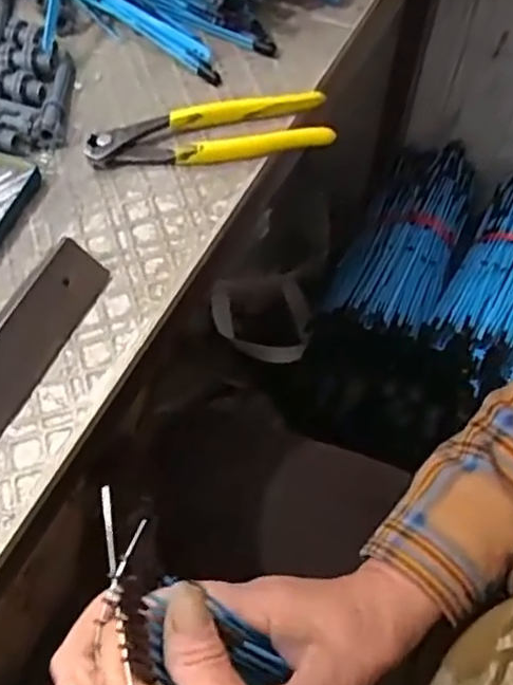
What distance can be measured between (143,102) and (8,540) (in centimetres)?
33.0

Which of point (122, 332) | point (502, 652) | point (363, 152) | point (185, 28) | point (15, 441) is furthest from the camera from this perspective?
point (363, 152)

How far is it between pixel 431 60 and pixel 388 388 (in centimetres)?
37.1

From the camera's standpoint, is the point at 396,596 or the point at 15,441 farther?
the point at 15,441

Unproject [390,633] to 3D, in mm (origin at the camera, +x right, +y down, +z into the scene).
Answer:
(63, 140, 306)

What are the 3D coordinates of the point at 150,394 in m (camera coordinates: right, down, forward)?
(-0.157, 0.080, 0.949)

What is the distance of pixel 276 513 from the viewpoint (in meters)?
0.481

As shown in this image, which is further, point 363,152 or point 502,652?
point 363,152

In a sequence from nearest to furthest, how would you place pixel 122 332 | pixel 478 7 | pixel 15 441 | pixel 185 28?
pixel 15 441 < pixel 122 332 < pixel 185 28 < pixel 478 7

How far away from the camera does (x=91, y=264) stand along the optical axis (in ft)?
1.324

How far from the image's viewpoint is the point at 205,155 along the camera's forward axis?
456 millimetres

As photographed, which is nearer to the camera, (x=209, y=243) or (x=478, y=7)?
(x=209, y=243)

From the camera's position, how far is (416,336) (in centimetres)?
74.5

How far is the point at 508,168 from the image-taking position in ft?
2.997

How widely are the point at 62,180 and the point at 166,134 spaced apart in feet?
0.257

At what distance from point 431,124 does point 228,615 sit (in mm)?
755

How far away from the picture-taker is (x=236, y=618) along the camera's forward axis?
0.289m

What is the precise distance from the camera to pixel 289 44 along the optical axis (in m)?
0.526

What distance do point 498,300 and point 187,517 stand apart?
16.50 inches

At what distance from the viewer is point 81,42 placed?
533 millimetres

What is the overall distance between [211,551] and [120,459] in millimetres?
450

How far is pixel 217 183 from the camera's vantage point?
452mm

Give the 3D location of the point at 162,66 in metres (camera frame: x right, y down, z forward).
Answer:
(-0.073, -0.204, 0.514)
